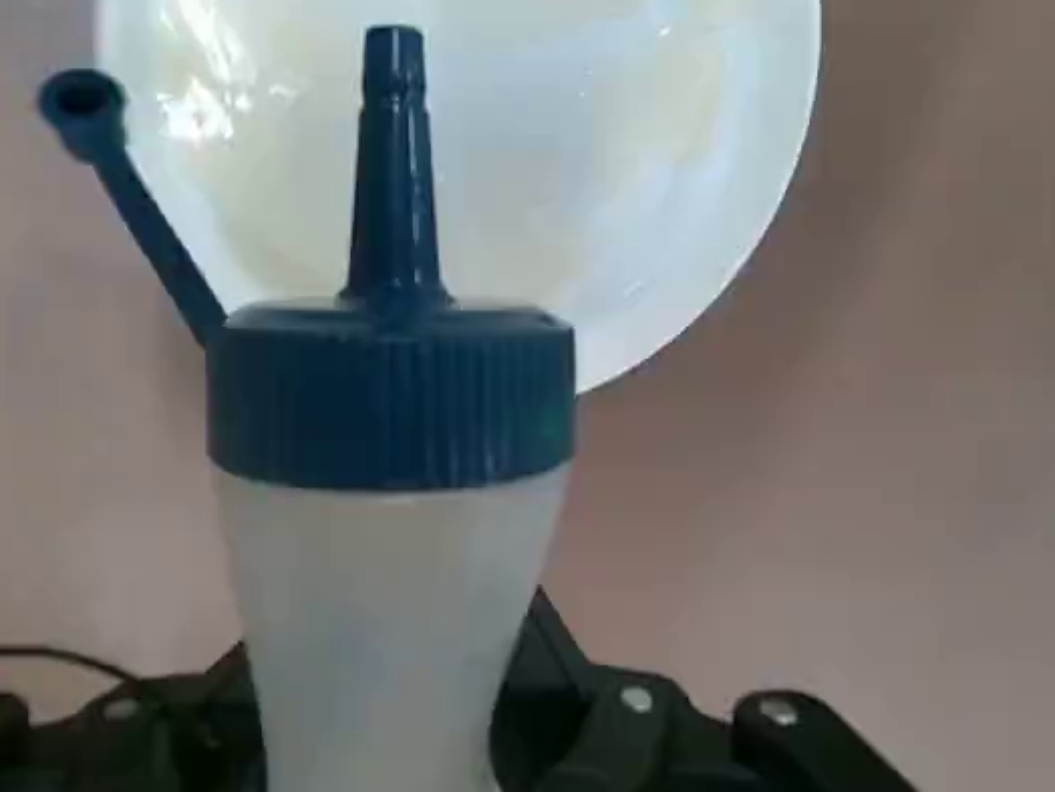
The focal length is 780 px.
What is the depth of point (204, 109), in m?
0.203
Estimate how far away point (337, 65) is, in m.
0.206
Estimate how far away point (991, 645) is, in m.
0.373
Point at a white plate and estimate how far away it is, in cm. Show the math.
Location: (617, 11)
Edge pixels: (129, 124), (806, 124)
Apparent size = 806 − 129 = 677 px
Actual size ≈ 18.0 cm
Distance = focal length × actual size / apparent size = 780 × 18.0 / 677 = 20.7 cm
